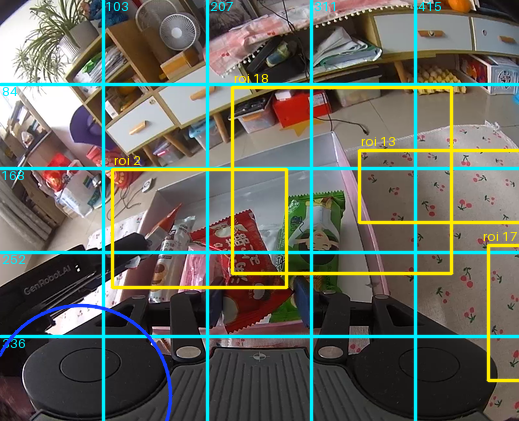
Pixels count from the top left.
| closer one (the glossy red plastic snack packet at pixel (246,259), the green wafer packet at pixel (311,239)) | the glossy red plastic snack packet |
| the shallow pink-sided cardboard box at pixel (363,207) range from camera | 17.8 cm |
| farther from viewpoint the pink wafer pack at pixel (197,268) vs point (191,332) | the pink wafer pack at pixel (197,268) |
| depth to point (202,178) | 30.5 cm |
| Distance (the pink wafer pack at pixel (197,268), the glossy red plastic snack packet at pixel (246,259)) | 10.9 cm |
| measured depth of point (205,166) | 107.5 cm |
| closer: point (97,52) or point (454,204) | point (454,204) |
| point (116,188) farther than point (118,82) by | 47.1 cm |
